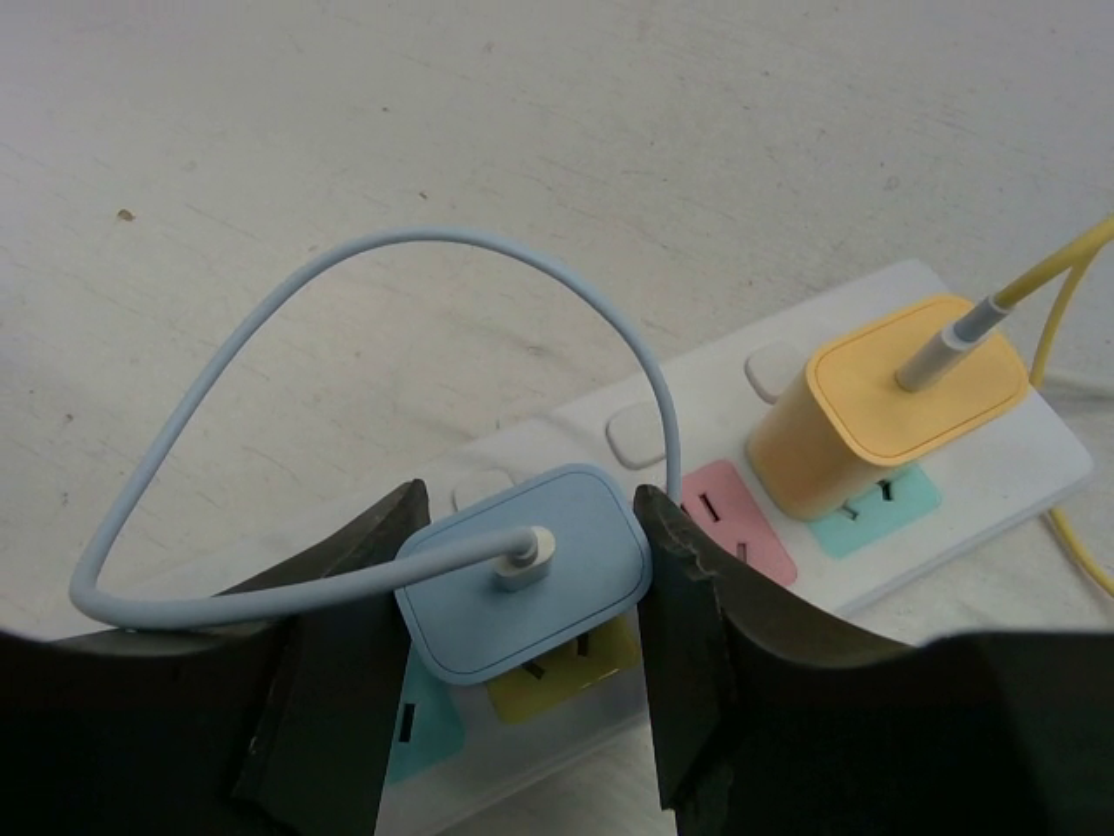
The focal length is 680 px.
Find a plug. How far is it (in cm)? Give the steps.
Position in the image: (845, 425)
Opposite edges: (843, 336), (914, 461)
Size in the image = √((914 - 843)² + (461 - 336)²) = 144 px
Physical size ≈ 3.0 cm
Depth = focal length · physical size / size in the image = 680 · 3.0 / 144 = 14.2 cm
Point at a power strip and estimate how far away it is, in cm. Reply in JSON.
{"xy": [1006, 471], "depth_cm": 19.6}
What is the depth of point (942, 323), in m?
0.145
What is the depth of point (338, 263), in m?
0.227
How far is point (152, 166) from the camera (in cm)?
24.5
